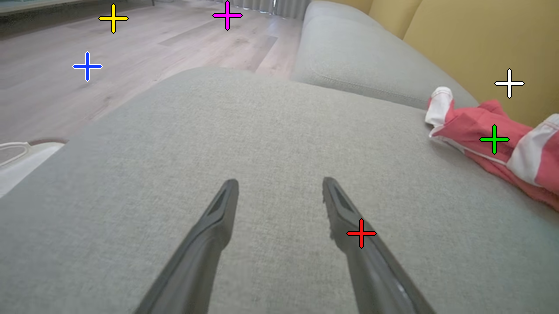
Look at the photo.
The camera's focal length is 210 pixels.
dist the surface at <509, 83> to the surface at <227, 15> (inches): 111.0
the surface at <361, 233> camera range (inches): 2.9
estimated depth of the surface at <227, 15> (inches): 99.2
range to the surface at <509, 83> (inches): 22.4
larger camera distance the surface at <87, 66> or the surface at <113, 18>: surface at <113, 18>
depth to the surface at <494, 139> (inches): 9.1
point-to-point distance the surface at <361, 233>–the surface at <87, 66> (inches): 60.0
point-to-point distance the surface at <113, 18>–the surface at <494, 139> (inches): 100.8
